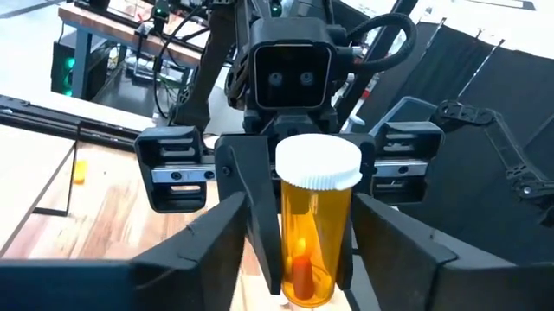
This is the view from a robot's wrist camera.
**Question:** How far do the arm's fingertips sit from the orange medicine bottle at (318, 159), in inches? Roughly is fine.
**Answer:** 1

